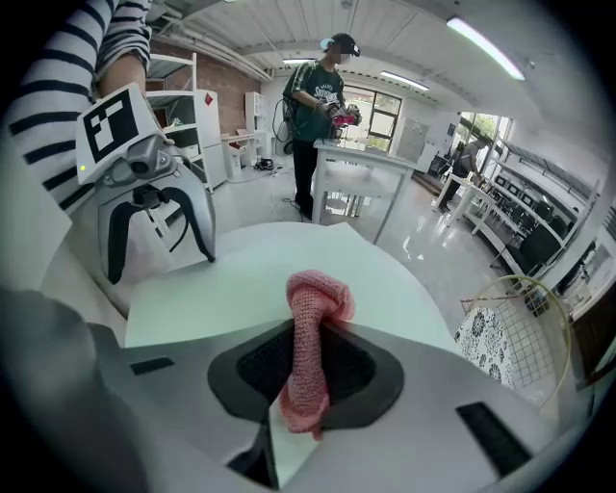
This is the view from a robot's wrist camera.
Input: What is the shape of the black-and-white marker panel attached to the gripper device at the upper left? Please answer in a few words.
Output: Roughly square.
Input: Identify whichever of the pink knitted cloth seen at column 313, row 332 and pixel column 264, row 281 lies farther from the camera. Use a full sentence.
Output: Of the pink knitted cloth seen at column 313, row 332 and pixel column 264, row 281, the one farther from the camera is pixel column 264, row 281.
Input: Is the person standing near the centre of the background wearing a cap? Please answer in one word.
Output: Yes
Input: does the spot seen at column 242, row 284 sit closer to the lens than pixel column 435, row 287 does
(Y/N)
Output: Y
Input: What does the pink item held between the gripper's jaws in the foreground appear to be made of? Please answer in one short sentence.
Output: It appears to be made of knitted or woven fabric.
